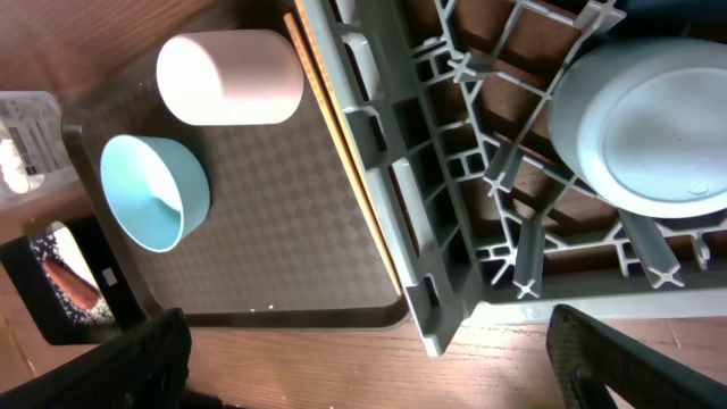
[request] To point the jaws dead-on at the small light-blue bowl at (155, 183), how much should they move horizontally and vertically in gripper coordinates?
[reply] Left 9.1 inches, down 3.1 inches.
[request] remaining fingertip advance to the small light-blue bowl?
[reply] 12.1 inches.
